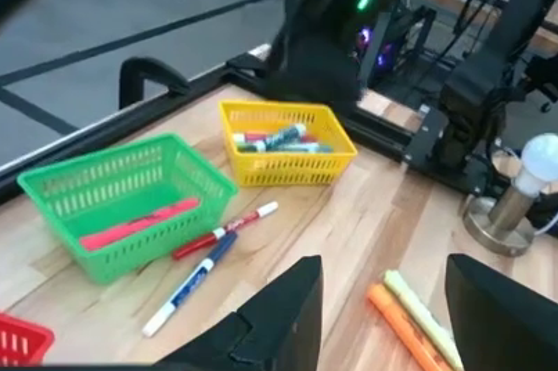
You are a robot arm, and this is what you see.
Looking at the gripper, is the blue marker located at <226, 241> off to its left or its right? left
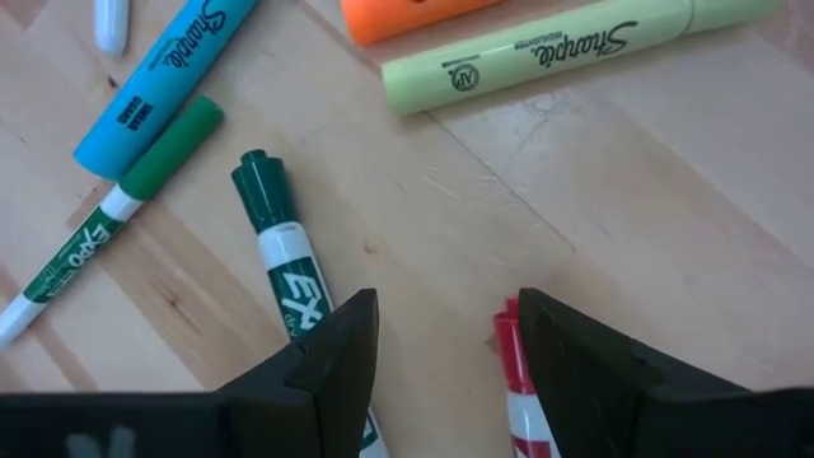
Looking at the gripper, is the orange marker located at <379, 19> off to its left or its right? left
